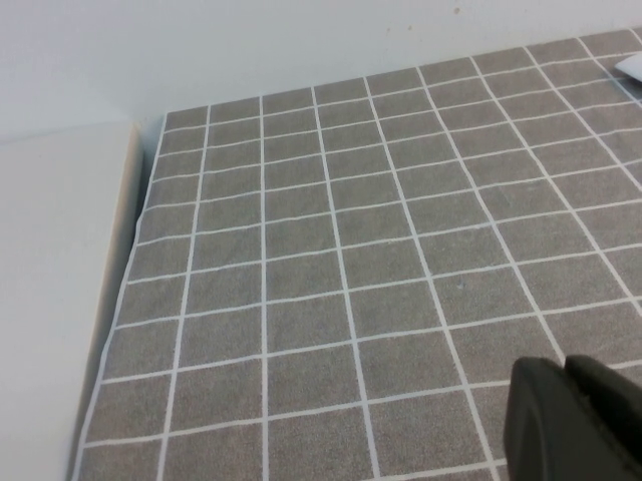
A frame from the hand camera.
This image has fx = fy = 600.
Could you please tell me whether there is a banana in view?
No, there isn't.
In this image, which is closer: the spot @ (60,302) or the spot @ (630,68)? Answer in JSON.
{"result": "spot @ (60,302)"}
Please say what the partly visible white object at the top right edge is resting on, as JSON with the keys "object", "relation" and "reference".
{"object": "white object", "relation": "on", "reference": "grey tiled surface"}
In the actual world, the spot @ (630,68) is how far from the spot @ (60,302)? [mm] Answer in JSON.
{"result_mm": 487}
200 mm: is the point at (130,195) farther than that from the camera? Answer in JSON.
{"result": true}
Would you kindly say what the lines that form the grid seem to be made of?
The pale lines seem to be made of grout.
